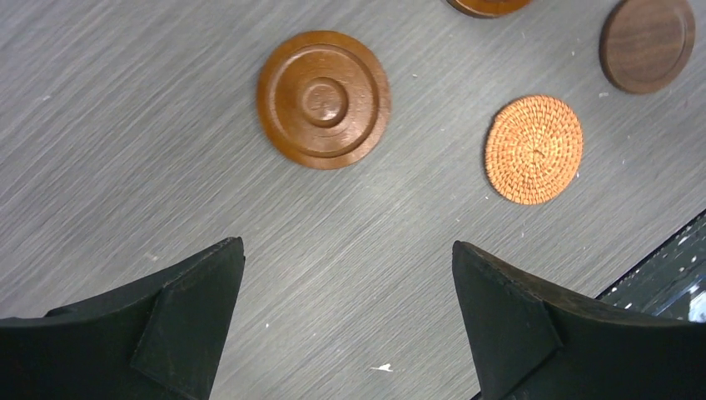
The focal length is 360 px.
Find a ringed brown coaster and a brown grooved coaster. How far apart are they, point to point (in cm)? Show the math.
Ringed brown coaster: at (325, 102), depth ≈ 29.3 cm
Brown grooved coaster: at (650, 25), depth ≈ 31.7 cm
Offset across the image ≈ 29.8 cm
Depth offset = 31.7 - 29.3 = 2.4 cm
Distance = √(offset across the image² + depth offset²) = √(29.8² + 2.4²) = 29.9 cm
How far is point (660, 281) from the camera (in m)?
0.385
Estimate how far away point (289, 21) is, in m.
0.283
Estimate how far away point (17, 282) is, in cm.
29.8
